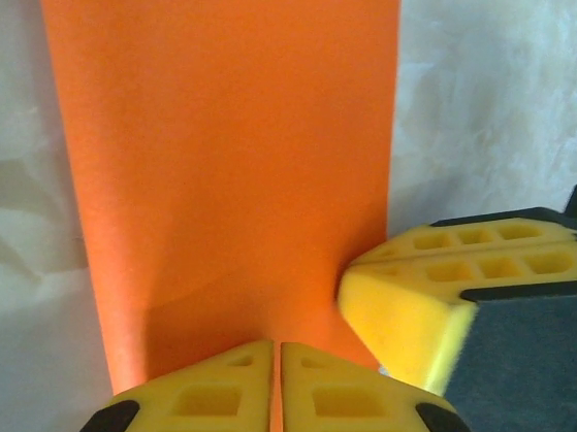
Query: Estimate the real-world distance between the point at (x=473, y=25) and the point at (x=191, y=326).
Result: ~14.1cm
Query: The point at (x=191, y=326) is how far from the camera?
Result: Roughly 8.5cm.
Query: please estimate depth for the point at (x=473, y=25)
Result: Estimated at 14.7cm.
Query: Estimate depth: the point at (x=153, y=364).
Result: I'd say 8.1cm.
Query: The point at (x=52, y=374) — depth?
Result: The depth is 7.1cm.
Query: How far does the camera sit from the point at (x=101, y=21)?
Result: It's roughly 6.0cm from the lens.
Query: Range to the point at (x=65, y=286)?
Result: 6.9cm from the camera.
